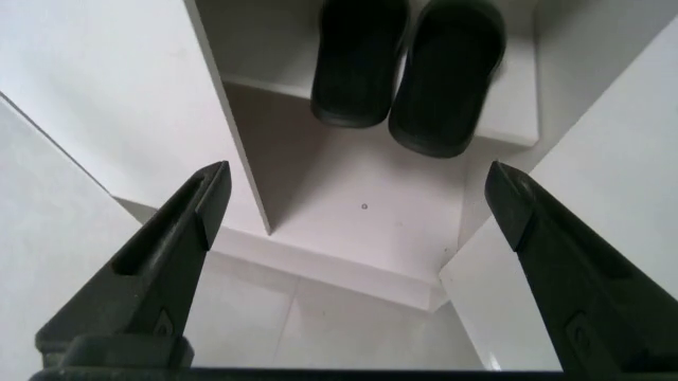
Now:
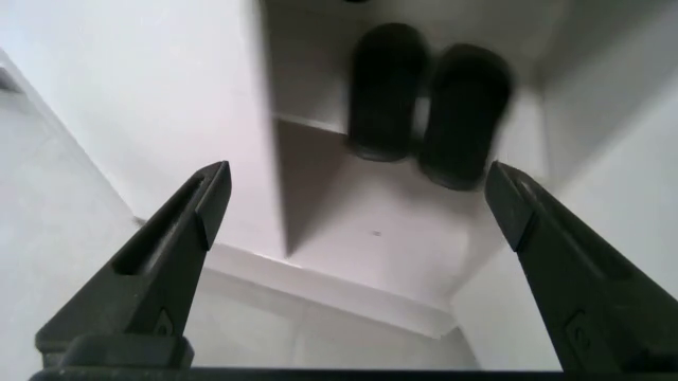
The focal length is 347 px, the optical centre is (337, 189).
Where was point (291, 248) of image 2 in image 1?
[275, 223]
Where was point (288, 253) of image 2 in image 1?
[272, 229]
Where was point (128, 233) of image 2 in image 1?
[117, 214]
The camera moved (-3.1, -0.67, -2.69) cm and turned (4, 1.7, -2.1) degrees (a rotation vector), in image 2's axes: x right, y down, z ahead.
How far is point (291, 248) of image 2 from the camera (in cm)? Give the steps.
Same point in image 1: (275, 223)
Lens distortion: small
Without the rotation = (275, 223) rotated by (-4, -1.7, 2.1) degrees = (262, 245)
Shift in x = 262 - 291 = -29 px
Pixels from centre = 262 - 337 = -75 px
Depth = (focal length × move right - pixels from centre × move ahead) / shift = (347 × (-3.1) - (-75) × (-2.69)) / (-29) = (-1075.7 - 201.75) / (-29) = -1277.45 / (-29) = 44.1 cm
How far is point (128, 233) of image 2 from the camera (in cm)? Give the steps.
Same point in image 1: (117, 214)
Lens distortion: small
Without the rotation = (117, 214) rotated by (-4, -1.7, 2.1) degrees = (99, 231)
Shift in x = 99 - 128 = -29 px
Pixels from centre = 99 - 337 = -238 px
Depth = (focal length × move right - pixels from centre × move ahead) / shift = (347 × (-3.1) - (-238) × (-2.69)) / (-29) = (-1075.7 - 640.22) / (-29) = -1715.92 / (-29) = 59.2 cm
